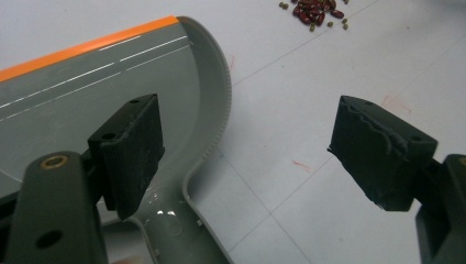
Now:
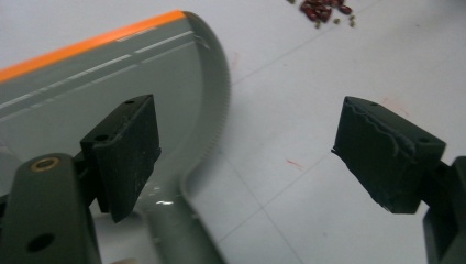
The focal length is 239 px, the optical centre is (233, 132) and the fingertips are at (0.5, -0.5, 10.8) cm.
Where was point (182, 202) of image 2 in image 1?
[185, 209]
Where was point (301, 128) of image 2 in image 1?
[305, 128]
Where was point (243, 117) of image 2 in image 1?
[244, 118]
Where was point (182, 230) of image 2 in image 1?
[186, 240]
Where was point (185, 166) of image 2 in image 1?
[186, 171]
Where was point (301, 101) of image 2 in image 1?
[302, 102]
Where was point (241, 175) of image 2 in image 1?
[245, 179]
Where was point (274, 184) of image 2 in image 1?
[281, 187]
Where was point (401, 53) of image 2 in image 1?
[396, 53]
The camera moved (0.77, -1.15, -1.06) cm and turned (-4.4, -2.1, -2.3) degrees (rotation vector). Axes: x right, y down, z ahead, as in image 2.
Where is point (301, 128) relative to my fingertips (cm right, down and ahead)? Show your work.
In image 1: (305, 128)
Lens distortion: small
With the camera's turn undone = (305, 128) rotated by (4.4, 2.1, 2.3) degrees = (315, 113)
Parallax in y = 113 − 128 = -15 px
Pixels from centre = 113 − 132 = -19 px
Depth = (focal length × move down − pixels from centre × move ahead) / parallax = (239 × (-1.15) − (-19) × (-1.06)) / (-15) = (-274.85 − 20.14) / (-15) = -294.99 / (-15) = 19.7 cm
Right of the camera = (x − centre x) × depth / focal length = (301 − 233) × 19.7 / 239 = 5.6 cm
Down from the camera = (y − centre y) × depth / focal length = (128 − 132) × 19.7 / 239 = -0.3 cm
Offset = (right, down, depth) − fingertips = (5.6, -0.3, 19.7) − (0.5, -0.5, 10.8) = (5.1, 0.2, 8.9) cm
Is that point where the fingertips would close? no
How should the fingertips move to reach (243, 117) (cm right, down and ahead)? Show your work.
In image 1: (244, 118)
Lens distortion: small
With the camera's turn undone = (244, 118) rotated by (4.4, 2.1, 2.3) degrees = (254, 100)
Parallax in y = 100 − 117 = -17 px
Pixels from centre = 100 − 132 = -32 px
Depth = (focal length × move down − pixels from centre × move ahead) / parallax = (239 × (-1.15) − (-32) × (-1.06)) / (-17) = (-274.85 − 33.92) / (-17) = -308.77 / (-17) = 18.2 cm
Right of the camera = (x − centre x) × depth / focal length = (243 − 233) × 18.2 / 239 = 0.8 cm
Down from the camera = (y − centre y) × depth / focal length = (117 − 132) × 18.2 / 239 = -1.1 cm
Offset = (right, down, depth) − fingertips = (0.8, -1.1, 18.2) − (0.5, -0.5, 10.8) = (0.3, -0.6, 7.4) cm
Is that point where the fingertips would close? no
